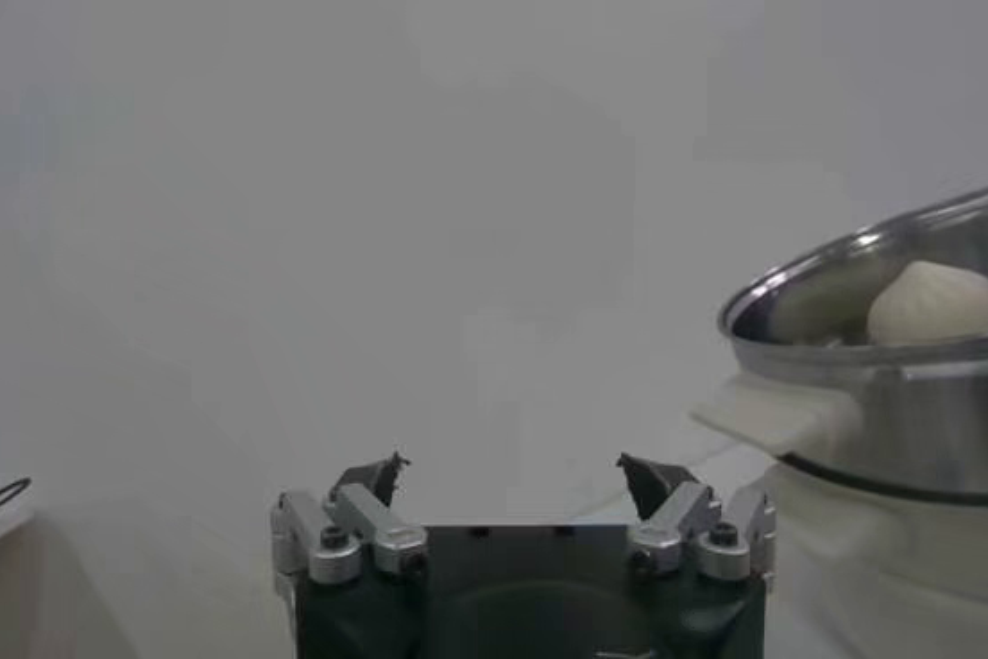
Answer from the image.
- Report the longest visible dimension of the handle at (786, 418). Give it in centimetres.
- around 7.4 centimetres
